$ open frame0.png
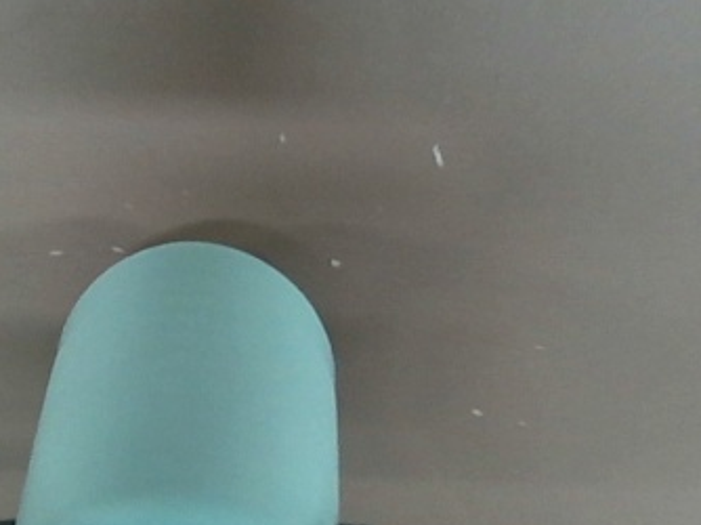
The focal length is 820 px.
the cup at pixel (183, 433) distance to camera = 133 mm
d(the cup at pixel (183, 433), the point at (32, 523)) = 28 mm
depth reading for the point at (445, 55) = 205 mm
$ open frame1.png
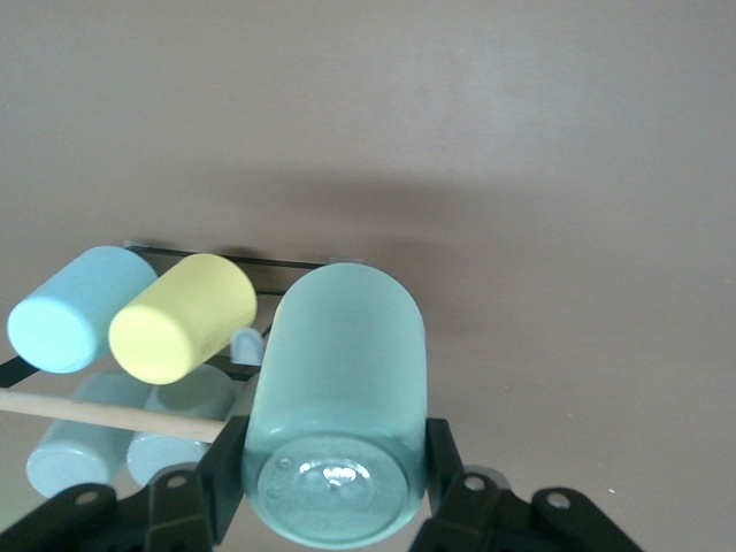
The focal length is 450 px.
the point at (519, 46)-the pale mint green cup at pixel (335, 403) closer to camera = the pale mint green cup at pixel (335, 403)
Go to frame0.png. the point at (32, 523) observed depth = 125 mm
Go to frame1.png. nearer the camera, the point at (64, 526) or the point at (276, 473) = the point at (64, 526)
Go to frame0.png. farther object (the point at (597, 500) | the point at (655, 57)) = the point at (597, 500)
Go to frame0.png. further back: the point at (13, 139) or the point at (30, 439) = the point at (30, 439)
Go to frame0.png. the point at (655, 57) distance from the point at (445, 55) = 52 mm
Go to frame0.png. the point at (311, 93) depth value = 204 mm
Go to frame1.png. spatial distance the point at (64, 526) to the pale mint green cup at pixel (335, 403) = 66 mm
